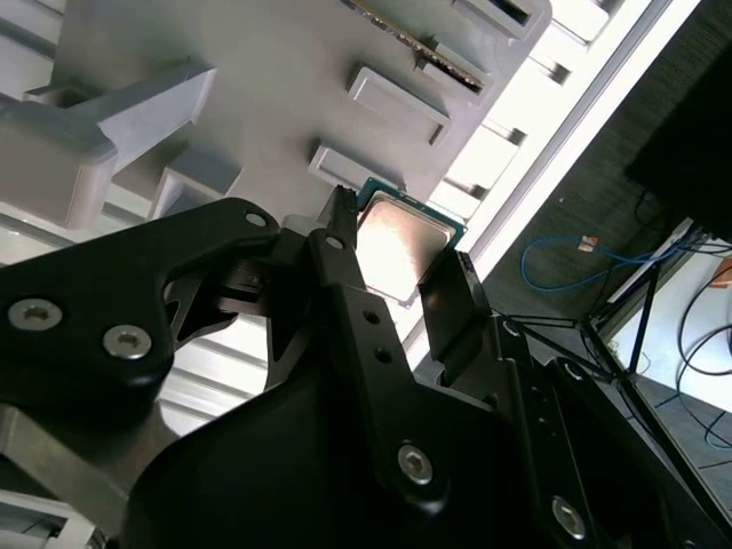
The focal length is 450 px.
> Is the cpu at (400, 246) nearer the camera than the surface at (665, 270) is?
yes
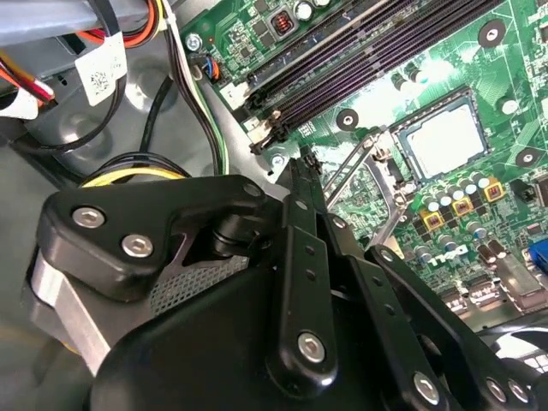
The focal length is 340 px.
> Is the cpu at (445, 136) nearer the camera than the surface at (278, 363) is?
no
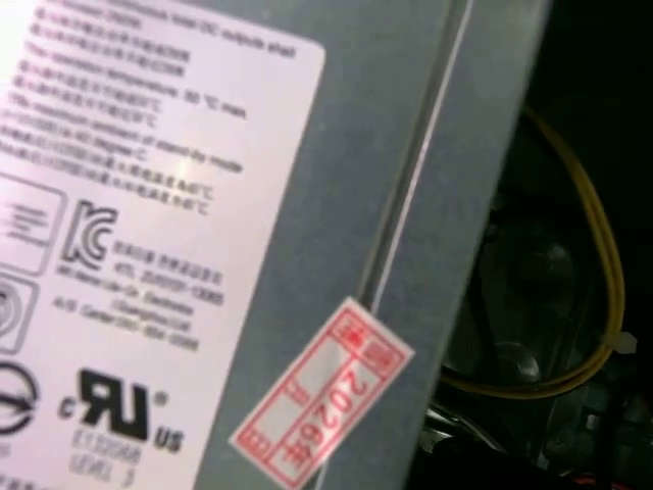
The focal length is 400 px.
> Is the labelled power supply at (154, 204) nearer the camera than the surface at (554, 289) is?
yes
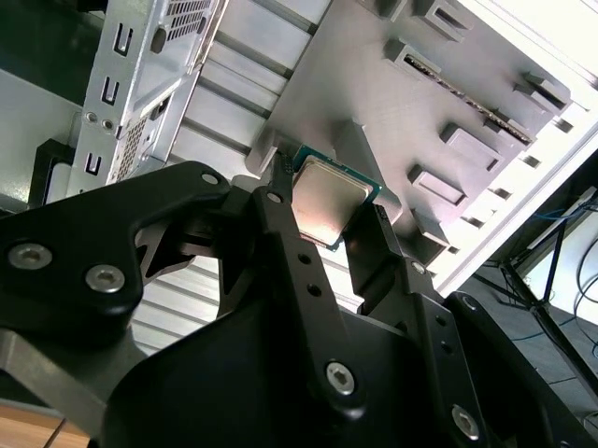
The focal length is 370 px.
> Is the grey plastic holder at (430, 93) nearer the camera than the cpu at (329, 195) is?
no
